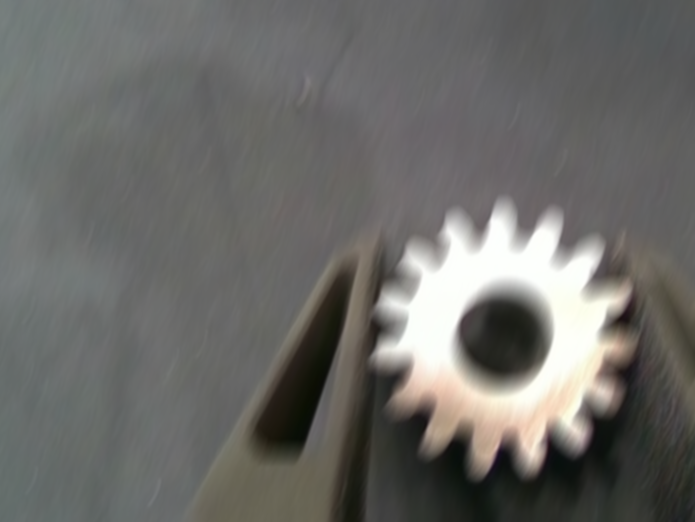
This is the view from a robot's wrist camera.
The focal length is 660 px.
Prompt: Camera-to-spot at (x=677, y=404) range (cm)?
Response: 8.1cm.

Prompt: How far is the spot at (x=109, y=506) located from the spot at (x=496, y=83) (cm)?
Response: 11.4cm.

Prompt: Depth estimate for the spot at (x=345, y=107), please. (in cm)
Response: 13.8cm.

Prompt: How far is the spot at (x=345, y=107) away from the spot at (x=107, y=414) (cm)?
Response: 7.7cm.

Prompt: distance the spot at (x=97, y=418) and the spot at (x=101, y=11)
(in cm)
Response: 8.5cm.

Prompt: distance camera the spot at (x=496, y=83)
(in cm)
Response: 13.4cm.

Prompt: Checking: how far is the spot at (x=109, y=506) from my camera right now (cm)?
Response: 13.1cm.

